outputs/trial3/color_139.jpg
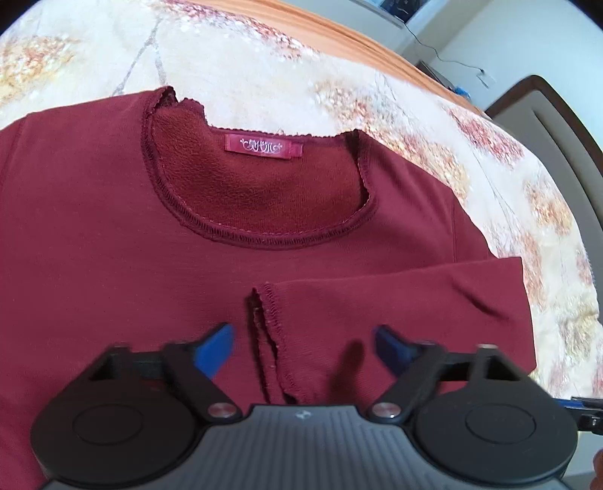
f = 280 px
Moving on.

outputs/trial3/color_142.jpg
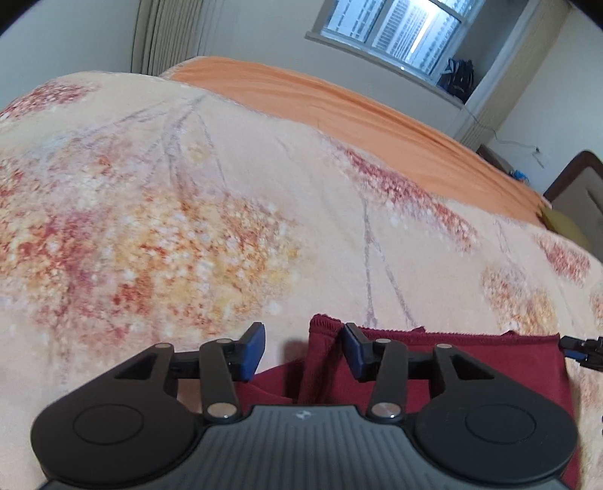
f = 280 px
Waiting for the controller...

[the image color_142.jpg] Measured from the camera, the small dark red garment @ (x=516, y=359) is 0.231 m away.
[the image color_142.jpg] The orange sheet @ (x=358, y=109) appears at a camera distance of 0.855 m.
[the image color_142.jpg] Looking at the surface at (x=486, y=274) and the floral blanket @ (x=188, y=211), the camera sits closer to the floral blanket @ (x=188, y=211).
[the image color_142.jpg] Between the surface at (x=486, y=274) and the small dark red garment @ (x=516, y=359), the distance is 0.121 m.
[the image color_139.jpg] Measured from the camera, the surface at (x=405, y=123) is 0.311 m away.
